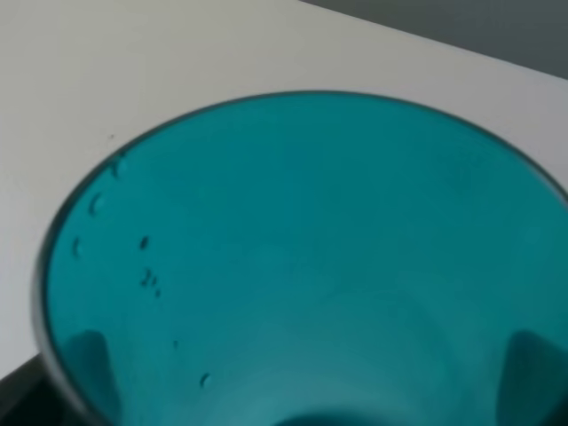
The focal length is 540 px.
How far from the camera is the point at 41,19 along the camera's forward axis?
0.975ft

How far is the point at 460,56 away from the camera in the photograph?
0.27 meters

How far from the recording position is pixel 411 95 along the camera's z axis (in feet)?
0.81

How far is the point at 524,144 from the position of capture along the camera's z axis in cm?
22.4

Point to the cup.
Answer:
(302,266)

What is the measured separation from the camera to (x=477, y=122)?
0.23 m
